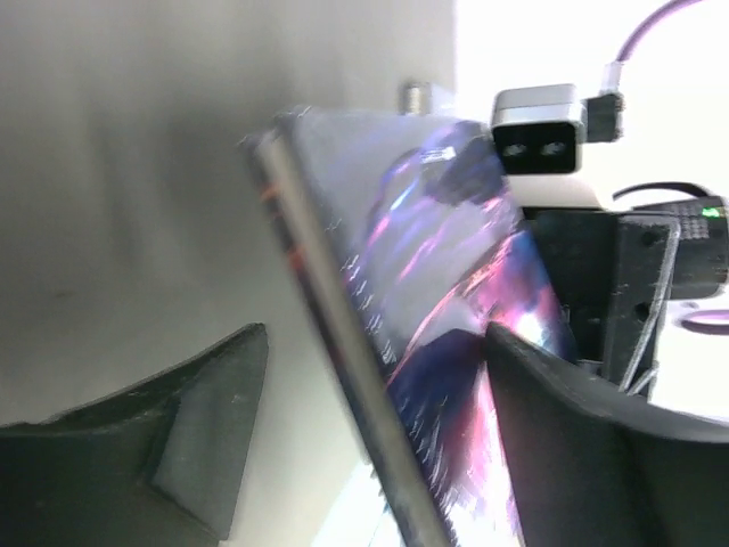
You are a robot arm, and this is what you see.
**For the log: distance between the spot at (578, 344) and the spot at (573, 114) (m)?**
I'd say 0.110m.

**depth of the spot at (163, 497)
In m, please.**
Maybe 0.077m.

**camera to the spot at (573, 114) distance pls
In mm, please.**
It's about 200mm away.

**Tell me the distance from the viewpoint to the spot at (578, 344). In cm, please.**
22.0cm from the camera.

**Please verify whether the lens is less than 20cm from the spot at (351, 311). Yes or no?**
yes

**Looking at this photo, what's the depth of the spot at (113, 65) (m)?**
I'd estimate 0.143m.

